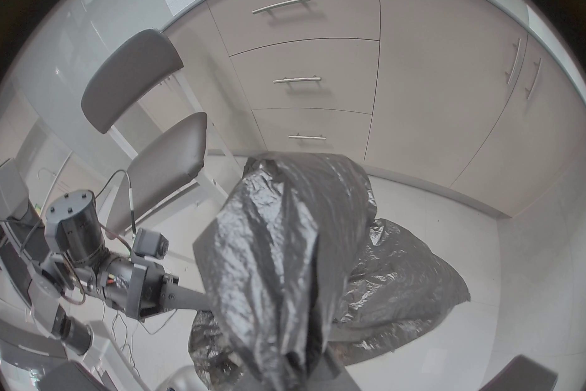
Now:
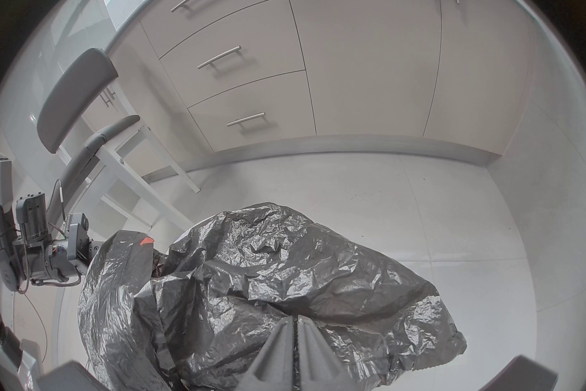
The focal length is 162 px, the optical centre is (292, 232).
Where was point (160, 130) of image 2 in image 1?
[217, 120]
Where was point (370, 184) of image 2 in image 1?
[395, 215]
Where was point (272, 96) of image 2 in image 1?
[336, 125]
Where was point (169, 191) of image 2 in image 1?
[217, 171]
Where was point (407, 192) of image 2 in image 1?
[421, 230]
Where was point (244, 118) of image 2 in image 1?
[306, 136]
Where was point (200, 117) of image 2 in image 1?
[263, 120]
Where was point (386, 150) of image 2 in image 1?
[416, 185]
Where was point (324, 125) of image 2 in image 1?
[372, 158]
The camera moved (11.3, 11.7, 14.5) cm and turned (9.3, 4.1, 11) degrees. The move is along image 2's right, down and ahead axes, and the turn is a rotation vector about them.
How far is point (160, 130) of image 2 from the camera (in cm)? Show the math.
In image 1: (217, 120)
Lens distortion: too large to triangulate
Depth ≈ 53.4 cm
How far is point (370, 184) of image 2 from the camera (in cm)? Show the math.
In image 1: (395, 215)
Lens distortion: too large to triangulate
Depth ≈ 49.9 cm
